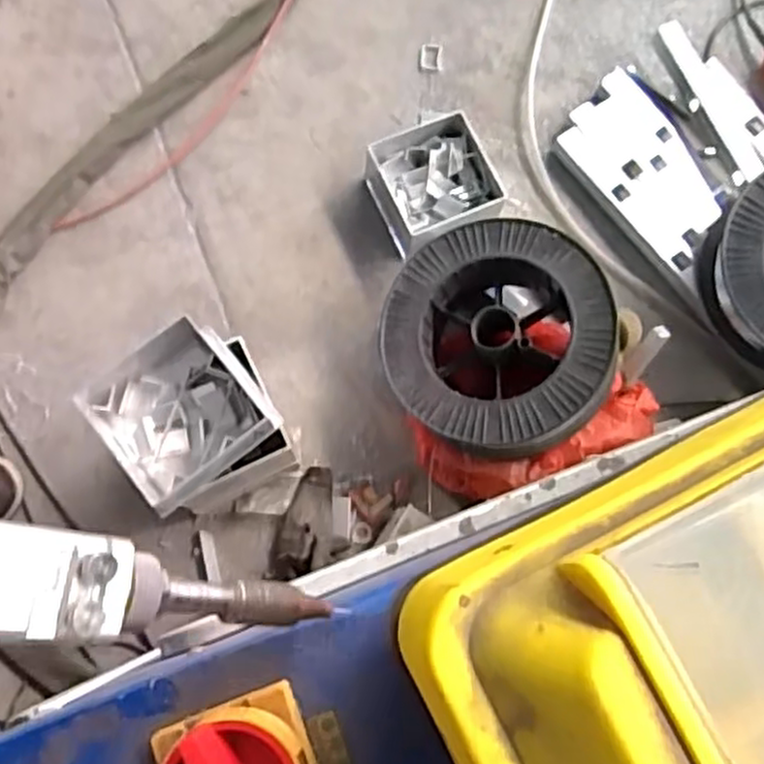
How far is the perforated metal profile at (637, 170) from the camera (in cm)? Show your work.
Edges: (583, 102), (703, 239)
Real size ≈ 28.1 cm
Apparent size = sqrt((703 - 583)^2 + (239 - 102)^2) = 182 px
Focal length ≈ 750 px
Depth = focal length * real size / apparent size = 750 * 28.1 / 182 = 115.8 cm
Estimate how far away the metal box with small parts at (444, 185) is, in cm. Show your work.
Edges: (375, 207), (485, 154)
Real size ≈ 18.2 cm
Apparent size = sqrt((485 - 375)^2 + (207 - 154)^2) = 122 px
Depth = focal length * real size / apparent size = 750 * 18.2 / 122 = 111.9 cm
